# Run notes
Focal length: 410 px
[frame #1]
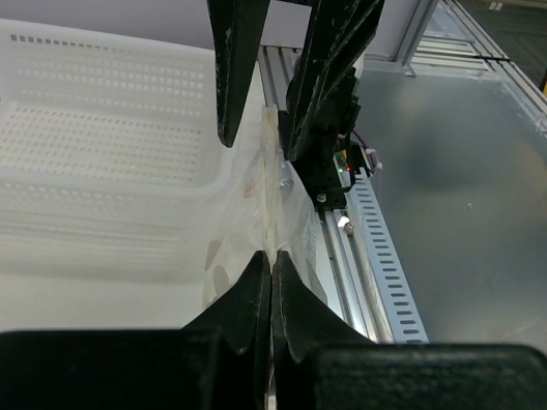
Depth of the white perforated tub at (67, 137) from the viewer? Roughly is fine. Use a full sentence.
The distance from the camera to the white perforated tub at (67, 137) is 54 cm.

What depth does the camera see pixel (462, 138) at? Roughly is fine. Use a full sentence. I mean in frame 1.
The camera is separated from pixel (462, 138) by 69 cm.

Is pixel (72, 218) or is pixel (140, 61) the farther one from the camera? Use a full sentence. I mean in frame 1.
Between pixel (72, 218) and pixel (140, 61), the greater distance from the camera belongs to pixel (140, 61).

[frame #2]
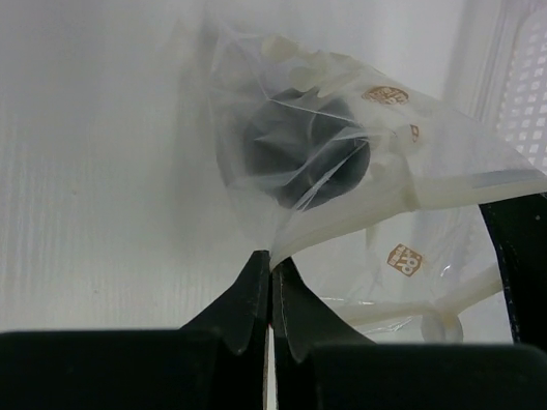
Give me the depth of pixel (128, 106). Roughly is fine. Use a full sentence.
The range from the camera to pixel (128, 106) is 20 cm.

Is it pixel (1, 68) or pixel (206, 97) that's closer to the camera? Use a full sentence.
When pixel (1, 68) and pixel (206, 97) are compared by distance to the camera, the closer is pixel (1, 68).

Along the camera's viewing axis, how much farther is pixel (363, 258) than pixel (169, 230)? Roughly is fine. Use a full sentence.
Depth-wise, pixel (363, 258) exceeds pixel (169, 230) by 9 cm.

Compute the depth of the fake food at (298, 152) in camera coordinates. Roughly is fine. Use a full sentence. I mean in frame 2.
The fake food at (298, 152) is at a depth of 23 cm.

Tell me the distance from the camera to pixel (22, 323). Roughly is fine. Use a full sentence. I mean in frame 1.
The image puts pixel (22, 323) at a depth of 37 cm.

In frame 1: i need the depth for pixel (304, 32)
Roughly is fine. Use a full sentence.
Along the camera's viewing axis, pixel (304, 32) is 77 cm out.

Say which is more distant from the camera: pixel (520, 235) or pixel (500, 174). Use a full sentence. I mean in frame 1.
Of pixel (520, 235) and pixel (500, 174), the one farther from the camera is pixel (500, 174).

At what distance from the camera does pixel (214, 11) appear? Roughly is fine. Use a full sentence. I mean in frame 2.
The z-distance from the camera to pixel (214, 11) is 21 cm.

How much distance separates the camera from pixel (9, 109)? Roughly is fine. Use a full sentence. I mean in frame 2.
The camera depth at pixel (9, 109) is 17 cm.

